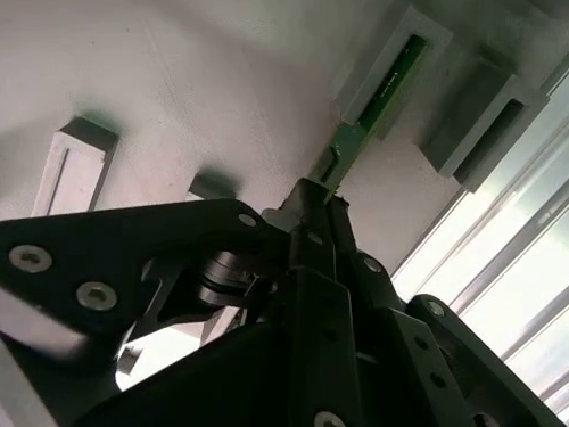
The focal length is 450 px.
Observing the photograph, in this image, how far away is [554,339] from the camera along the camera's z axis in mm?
216

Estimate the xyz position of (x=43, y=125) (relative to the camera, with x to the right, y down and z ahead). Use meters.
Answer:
(-0.086, -0.031, 0.161)

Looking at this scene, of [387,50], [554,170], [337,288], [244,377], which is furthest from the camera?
[554,170]

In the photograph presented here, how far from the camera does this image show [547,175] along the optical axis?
0.580 feet

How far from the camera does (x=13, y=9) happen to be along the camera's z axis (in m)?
0.143

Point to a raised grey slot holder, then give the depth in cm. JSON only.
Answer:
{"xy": [400, 43], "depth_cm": 12.7}

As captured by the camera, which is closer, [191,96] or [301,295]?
[301,295]

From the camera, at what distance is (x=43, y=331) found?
65 millimetres

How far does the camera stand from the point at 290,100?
156mm

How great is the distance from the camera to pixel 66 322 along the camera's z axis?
0.211 ft

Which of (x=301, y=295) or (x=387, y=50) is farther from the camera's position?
(x=387, y=50)

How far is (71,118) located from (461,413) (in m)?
0.151

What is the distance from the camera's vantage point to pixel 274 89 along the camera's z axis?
154 mm

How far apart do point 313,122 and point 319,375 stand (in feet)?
0.348

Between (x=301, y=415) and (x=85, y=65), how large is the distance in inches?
5.36

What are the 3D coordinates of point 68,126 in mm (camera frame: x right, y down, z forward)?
(-73, -29, 153)

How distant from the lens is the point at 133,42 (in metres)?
0.147

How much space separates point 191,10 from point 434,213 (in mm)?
114
